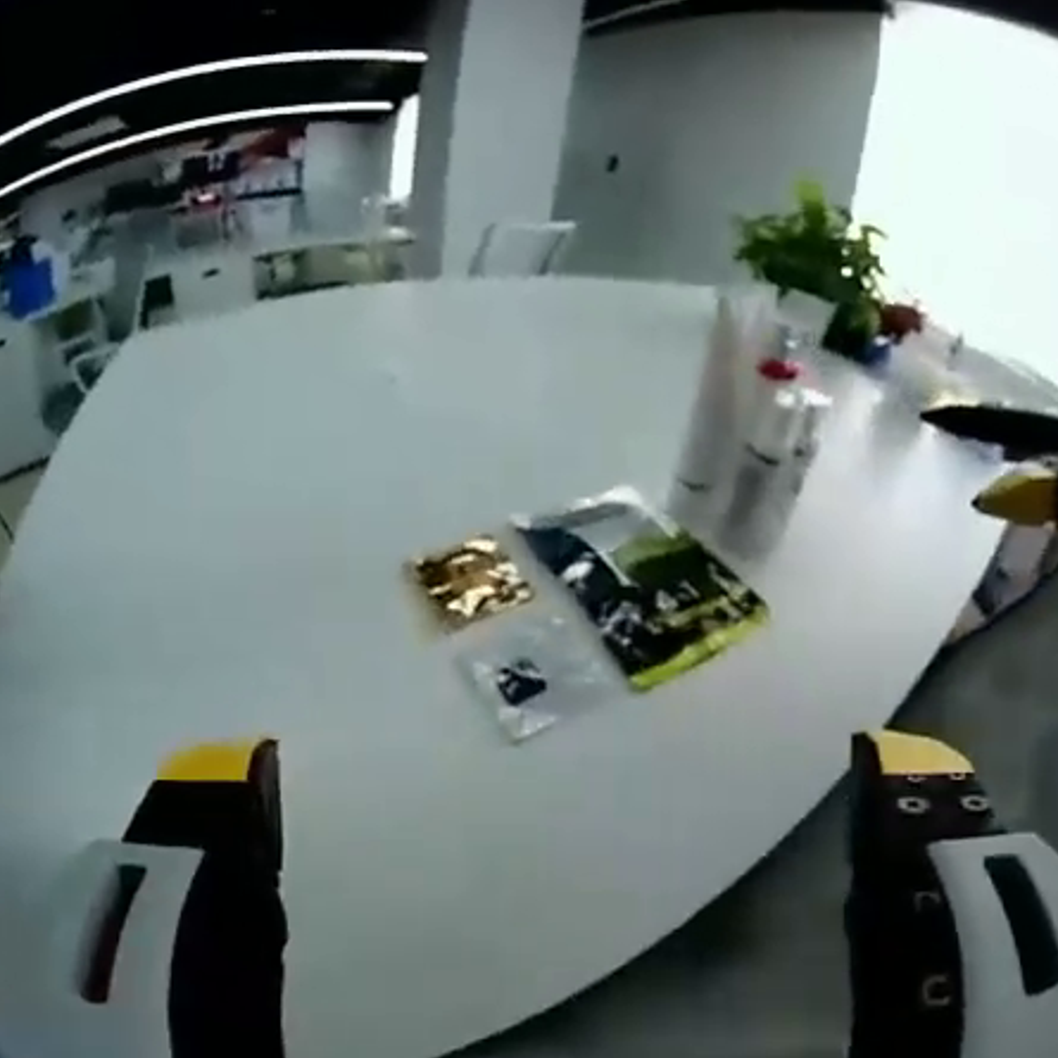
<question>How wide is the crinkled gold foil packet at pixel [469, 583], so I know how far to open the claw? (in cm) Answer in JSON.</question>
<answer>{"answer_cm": 6.1}</answer>
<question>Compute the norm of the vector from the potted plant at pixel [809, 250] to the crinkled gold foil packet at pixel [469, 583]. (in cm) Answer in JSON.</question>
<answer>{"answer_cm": 104.2}</answer>
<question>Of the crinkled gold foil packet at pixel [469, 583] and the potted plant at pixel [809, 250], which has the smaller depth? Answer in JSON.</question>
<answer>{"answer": "crinkled gold foil packet"}</answer>
